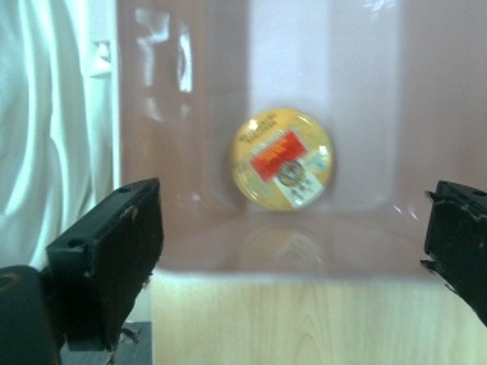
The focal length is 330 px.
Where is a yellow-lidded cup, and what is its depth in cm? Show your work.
Position in the image: (282, 158)
Endpoints: (232, 160), (332, 160)
Size in pixels = 332 - 232 = 100 px
Actual size ≈ 7.5 cm
Depth = focal length · actual size / size in pixels = 330 · 7.5 / 100 = 24.8 cm
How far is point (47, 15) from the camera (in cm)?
25.5
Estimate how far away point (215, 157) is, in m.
0.255
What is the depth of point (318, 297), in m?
0.261
